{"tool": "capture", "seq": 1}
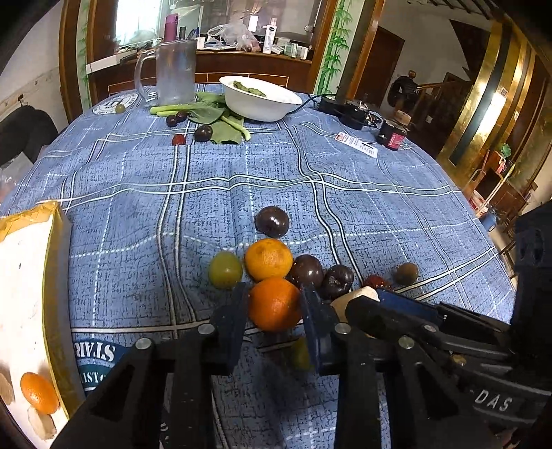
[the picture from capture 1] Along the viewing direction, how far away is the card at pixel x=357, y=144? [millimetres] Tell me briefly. 355 millimeters.
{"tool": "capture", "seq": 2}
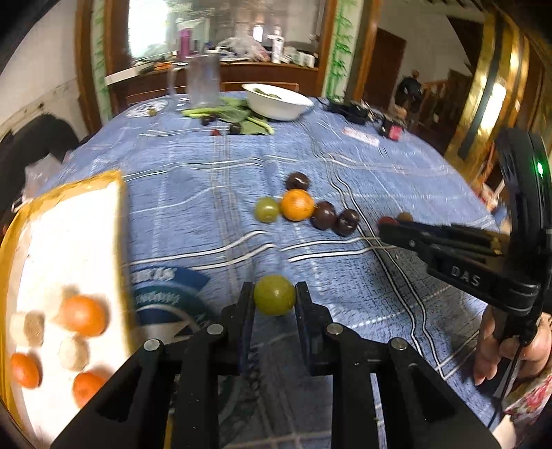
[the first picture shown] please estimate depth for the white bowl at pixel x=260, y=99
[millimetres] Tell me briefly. It's 275 millimeters away.
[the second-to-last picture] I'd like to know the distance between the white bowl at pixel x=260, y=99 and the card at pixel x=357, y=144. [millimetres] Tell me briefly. Estimated: 197 millimeters.
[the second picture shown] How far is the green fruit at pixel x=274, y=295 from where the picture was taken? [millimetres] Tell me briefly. Maybe 107 millimeters.
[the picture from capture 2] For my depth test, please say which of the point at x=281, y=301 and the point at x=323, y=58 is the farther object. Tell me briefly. It would be the point at x=323, y=58.
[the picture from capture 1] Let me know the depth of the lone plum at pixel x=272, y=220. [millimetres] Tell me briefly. Approximately 173 millimeters.
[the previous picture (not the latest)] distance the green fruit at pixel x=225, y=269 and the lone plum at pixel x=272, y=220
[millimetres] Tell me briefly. Just about 58 millimeters.
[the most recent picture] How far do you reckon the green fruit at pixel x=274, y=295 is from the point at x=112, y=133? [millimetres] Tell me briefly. The distance is about 503 millimeters.
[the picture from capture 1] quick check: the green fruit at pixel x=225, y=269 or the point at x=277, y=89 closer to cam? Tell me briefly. The closer one is the green fruit at pixel x=225, y=269.
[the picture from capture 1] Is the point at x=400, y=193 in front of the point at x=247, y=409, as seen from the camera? No.
